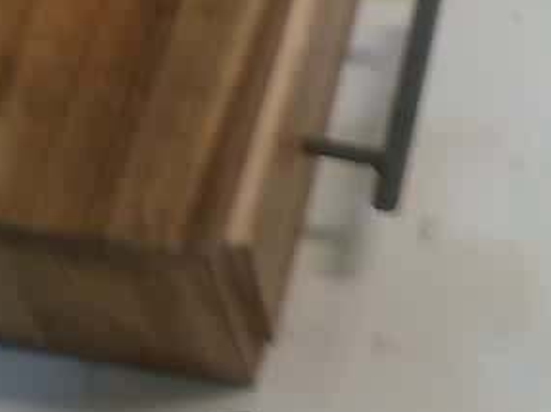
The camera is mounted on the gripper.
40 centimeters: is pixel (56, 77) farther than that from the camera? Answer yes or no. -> yes
